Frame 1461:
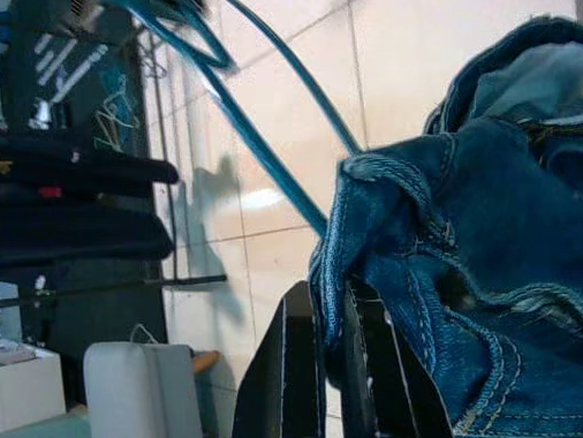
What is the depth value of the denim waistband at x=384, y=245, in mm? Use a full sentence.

The denim waistband at x=384, y=245 lies at roughly 116 mm from the camera.

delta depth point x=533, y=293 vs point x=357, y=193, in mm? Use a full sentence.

The depth offset of point x=533, y=293 relative to point x=357, y=193 is 25 mm.

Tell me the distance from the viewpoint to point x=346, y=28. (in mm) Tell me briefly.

The picture puts point x=346, y=28 at a depth of 1137 mm.

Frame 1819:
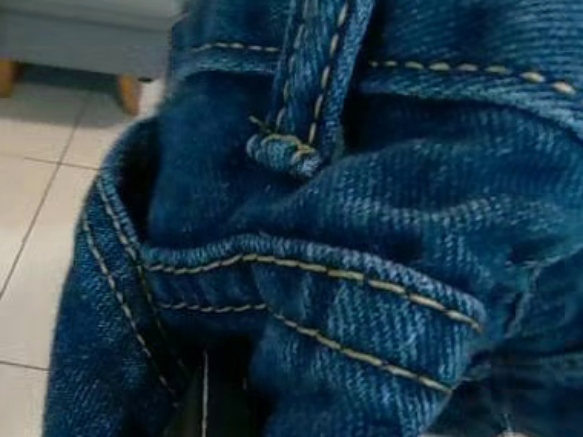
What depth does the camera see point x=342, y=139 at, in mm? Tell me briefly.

Point x=342, y=139 appears at a camera distance of 85 mm.

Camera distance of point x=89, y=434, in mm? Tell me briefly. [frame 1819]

The picture puts point x=89, y=434 at a depth of 93 mm.

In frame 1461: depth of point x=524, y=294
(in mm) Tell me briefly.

In camera coordinates, point x=524, y=294 has a depth of 136 mm.

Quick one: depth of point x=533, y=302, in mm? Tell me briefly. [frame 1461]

The camera is separated from point x=533, y=302 by 133 mm.

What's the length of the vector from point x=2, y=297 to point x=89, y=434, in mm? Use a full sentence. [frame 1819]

The vector from point x=2, y=297 to point x=89, y=434 has a length of 1140 mm.

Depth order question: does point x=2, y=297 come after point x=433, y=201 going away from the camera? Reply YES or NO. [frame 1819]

YES.

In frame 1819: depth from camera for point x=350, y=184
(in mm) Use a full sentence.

From where the picture was taken, point x=350, y=184 is about 75 mm away.

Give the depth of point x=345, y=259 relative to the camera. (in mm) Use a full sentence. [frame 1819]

From where the picture was taken, point x=345, y=259 is about 71 mm away.

